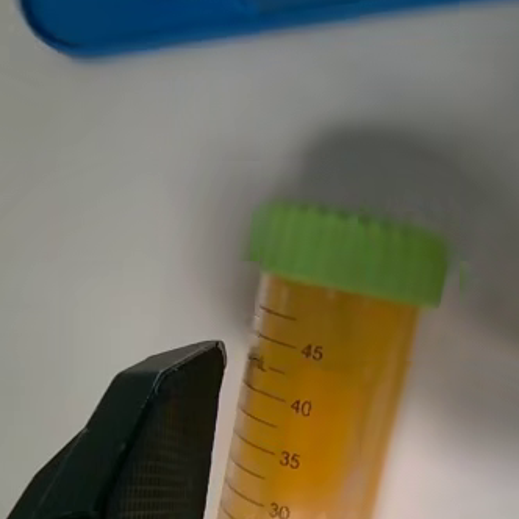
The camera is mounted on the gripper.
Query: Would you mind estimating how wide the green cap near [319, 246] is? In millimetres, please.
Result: around 13 millimetres
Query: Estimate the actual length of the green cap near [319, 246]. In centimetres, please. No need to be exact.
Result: around 4 centimetres
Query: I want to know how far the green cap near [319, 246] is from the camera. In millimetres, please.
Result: around 103 millimetres
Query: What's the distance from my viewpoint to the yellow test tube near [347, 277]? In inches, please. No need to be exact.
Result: around 4 inches
